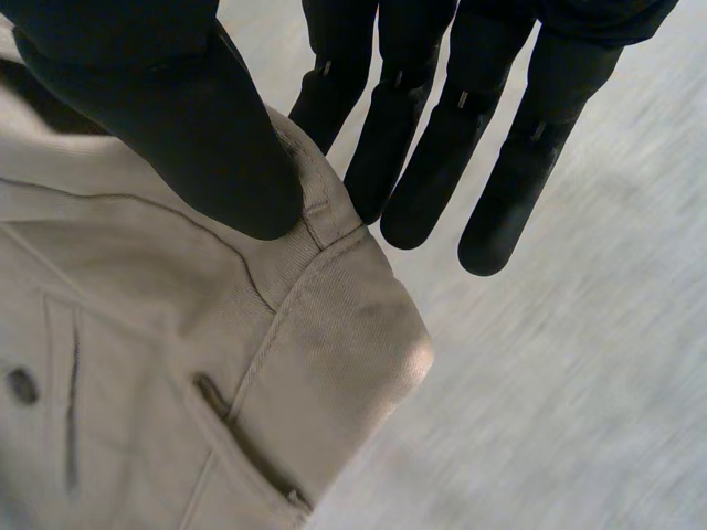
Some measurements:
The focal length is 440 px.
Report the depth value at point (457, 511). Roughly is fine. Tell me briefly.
Point (457, 511) is at a depth of 47 centimeters.
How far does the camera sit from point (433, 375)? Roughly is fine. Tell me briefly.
Point (433, 375) lies at roughly 50 centimeters from the camera.
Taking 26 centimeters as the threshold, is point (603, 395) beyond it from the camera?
yes
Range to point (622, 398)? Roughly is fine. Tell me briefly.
Seen from the camera, point (622, 398) lies at a depth of 47 centimeters.
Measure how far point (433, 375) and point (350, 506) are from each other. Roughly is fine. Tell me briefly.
Point (433, 375) and point (350, 506) sit about 17 centimeters from each other.
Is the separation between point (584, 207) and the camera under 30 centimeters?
no
